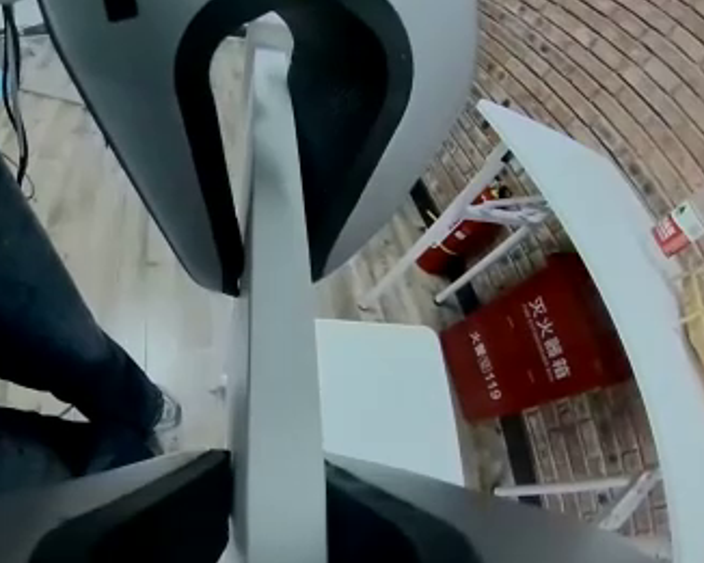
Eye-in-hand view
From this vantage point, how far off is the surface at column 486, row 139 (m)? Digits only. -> 1.25
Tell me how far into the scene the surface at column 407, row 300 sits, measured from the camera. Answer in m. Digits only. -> 1.22
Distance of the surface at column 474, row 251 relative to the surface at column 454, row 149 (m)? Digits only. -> 0.44
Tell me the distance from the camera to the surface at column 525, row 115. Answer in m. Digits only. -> 1.08
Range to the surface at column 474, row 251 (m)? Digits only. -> 1.29
